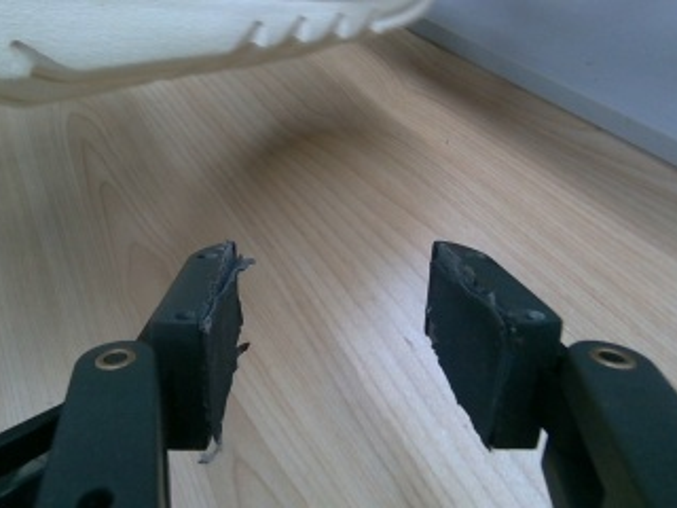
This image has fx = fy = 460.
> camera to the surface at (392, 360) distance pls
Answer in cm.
Approximately 18.3 centimetres.
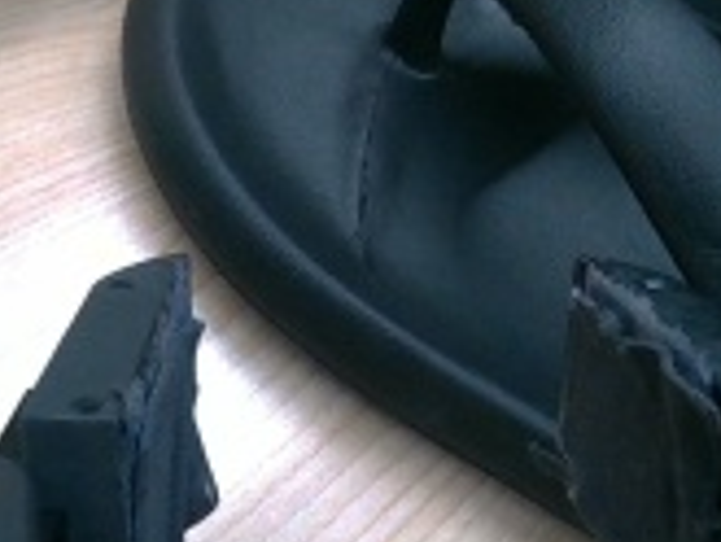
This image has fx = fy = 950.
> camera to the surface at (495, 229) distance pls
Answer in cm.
Approximately 19.3 centimetres.
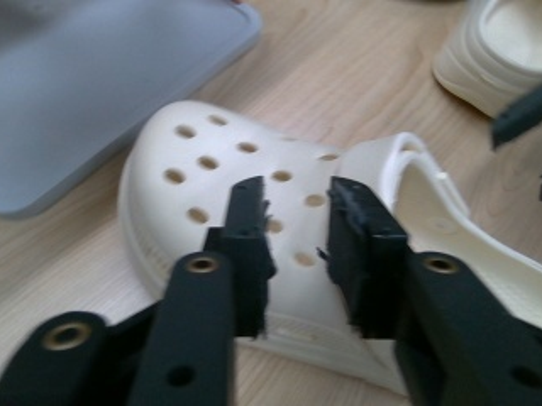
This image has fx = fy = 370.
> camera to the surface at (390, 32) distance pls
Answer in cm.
Approximately 33.8 centimetres.
